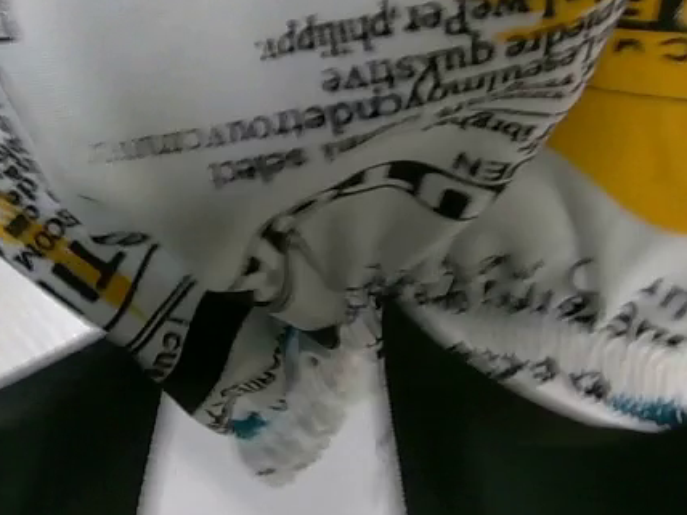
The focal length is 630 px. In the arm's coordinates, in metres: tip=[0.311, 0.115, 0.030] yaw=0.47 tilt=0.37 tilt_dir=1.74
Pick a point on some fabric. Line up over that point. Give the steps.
Fabric: pixel (244, 92)
Spot straight below the gripper: (275, 300)
Gap right in the picture ≈ -0.005 m
Gap up in the picture ≈ 0.067 m
Picture right, in the arm's axes = (cos(yaw), sin(yaw)) = (cos(0.47), sin(0.47)) = (0.892, 0.453)
Picture up, in the arm's axes = (-sin(yaw), cos(yaw)) = (-0.453, 0.892)
Move = gap right * picture right + gap up * picture up = -0.005 * (0.892, 0.453) + 0.067 * (-0.453, 0.892) = (-0.035, 0.057) m
Goal = tip + move = (0.311, 0.115) + (-0.035, 0.057) = (0.276, 0.172) m
Distance to move = sqrt((-0.035)^2 + 0.057^2) = 0.067 m
Lined up already (within 0.02 m)? 0.067 >= 0.02, so no
